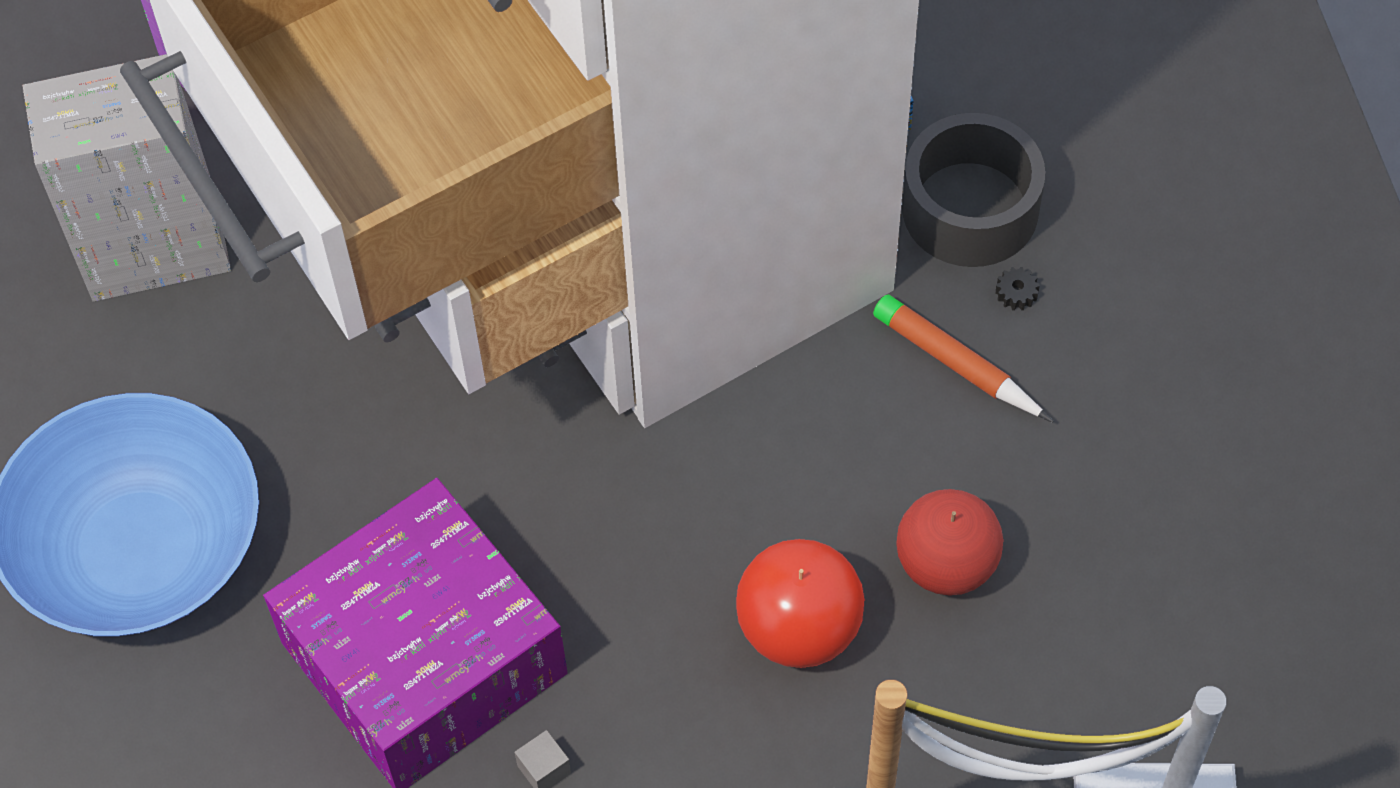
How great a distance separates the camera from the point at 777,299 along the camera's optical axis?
172.2cm

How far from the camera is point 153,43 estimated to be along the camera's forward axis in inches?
75.61

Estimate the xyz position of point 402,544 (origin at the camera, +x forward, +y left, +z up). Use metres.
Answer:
(1.639, 0.183, -0.093)

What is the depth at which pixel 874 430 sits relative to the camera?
1.756 m

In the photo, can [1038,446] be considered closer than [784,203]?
No

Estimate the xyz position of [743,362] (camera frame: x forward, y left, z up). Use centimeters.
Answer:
(176.6, -2.9, 2.1)

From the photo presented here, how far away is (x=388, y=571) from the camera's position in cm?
163.0

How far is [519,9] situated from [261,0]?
154mm

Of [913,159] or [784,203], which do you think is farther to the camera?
[913,159]

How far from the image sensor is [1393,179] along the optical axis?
2568 mm

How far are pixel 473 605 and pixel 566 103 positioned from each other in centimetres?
30.9

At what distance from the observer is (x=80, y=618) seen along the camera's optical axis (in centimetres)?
167.4

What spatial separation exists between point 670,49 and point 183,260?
510mm

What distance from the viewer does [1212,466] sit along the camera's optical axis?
1738 millimetres

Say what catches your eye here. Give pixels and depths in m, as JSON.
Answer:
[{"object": "bowl", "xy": [124, 514], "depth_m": 1.731}, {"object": "gear", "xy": [1020, 282], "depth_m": 1.801}]

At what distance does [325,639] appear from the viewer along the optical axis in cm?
160.9

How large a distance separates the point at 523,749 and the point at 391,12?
454 millimetres
